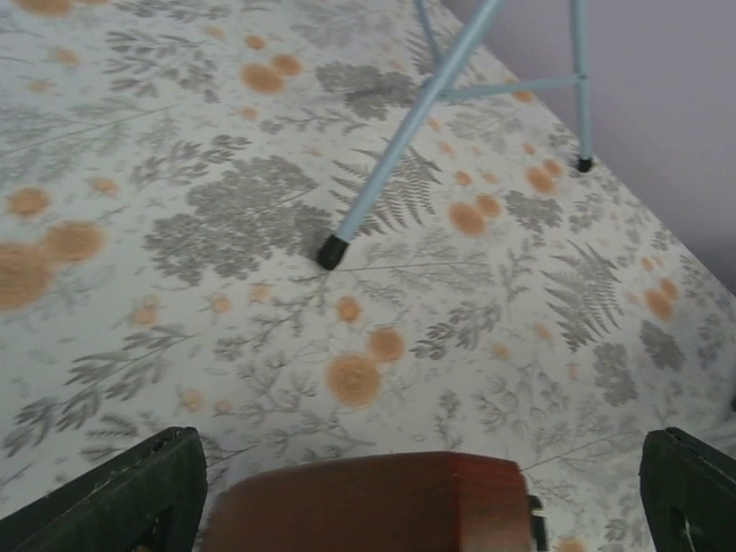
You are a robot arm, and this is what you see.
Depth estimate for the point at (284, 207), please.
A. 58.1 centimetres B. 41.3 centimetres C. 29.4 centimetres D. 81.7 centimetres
B. 41.3 centimetres
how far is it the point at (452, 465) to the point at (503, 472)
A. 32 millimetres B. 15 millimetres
B. 15 millimetres
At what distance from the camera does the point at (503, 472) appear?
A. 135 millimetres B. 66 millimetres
A. 135 millimetres
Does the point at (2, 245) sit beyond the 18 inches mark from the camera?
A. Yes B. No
B. No
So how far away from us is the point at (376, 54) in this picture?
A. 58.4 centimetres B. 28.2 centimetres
A. 58.4 centimetres
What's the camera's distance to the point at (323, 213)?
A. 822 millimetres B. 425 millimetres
B. 425 millimetres
